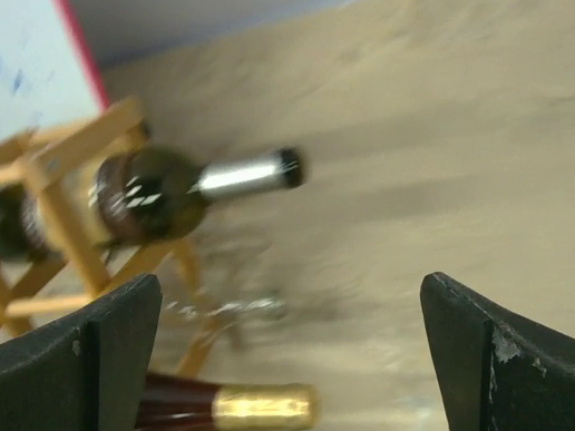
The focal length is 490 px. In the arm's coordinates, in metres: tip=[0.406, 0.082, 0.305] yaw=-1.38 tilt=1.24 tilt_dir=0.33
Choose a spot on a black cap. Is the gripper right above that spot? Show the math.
Black cap: at (291, 159)
Going straight down, the gripper lands at: (432, 350)
Offset right in the picture ≈ -0.056 m
Offset up in the picture ≈ 0.112 m
Picture right, in the arm's axes = (cos(yaw), sin(yaw)) = (cos(-1.38), sin(-1.38)) = (0.190, -0.982)
Picture up, in the arm's axes = (-sin(yaw), cos(yaw)) = (0.982, 0.190)
Move = offset right × picture right + offset up × picture up = -0.056 × (0.190, -0.982) + 0.112 × (0.982, 0.190) = (0.099, 0.076) m
Goal = tip + move = (0.406, 0.082) + (0.099, 0.076) = (0.505, 0.158) m
Distance to move = √(0.099² + 0.076²) = 0.125 m
Lined up (within 0.02 m)? 0.125 ≥ 0.02, so no
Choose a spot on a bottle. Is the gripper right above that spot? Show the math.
Bottle: at (186, 407)
Going straight down, the gripper lands at: (432, 350)
Offset right in the picture ≈ -0.139 m
Offset up in the picture ≈ -0.042 m
Picture right, in the arm's axes = (cos(yaw), sin(yaw)) = (cos(-1.38), sin(-1.38)) = (0.190, -0.982)
Picture up, in the arm's axes = (-sin(yaw), cos(yaw)) = (0.982, 0.190)
Move = offset right × picture right + offset up × picture up = -0.139 × (0.190, -0.982) + (-0.042) × (0.982, 0.190) = (-0.068, 0.129) m
Goal = tip + move = (0.406, 0.082) + (-0.068, 0.129) = (0.338, 0.211) m
Distance to move = √((-0.068)² + 0.129²) = 0.146 m
Lined up (within 0.02 m)? 0.146 ≥ 0.02, so no
